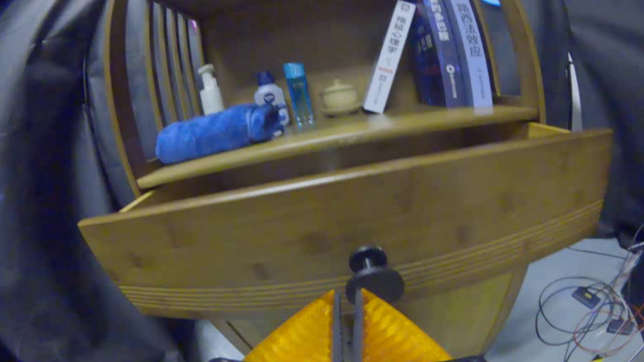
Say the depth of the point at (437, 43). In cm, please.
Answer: About 35.6 centimeters.
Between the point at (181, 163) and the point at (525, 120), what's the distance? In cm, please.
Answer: About 47.6 centimeters.
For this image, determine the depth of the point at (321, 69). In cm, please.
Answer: About 58.5 centimeters.
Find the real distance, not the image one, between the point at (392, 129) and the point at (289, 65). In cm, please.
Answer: About 32.3 centimeters.
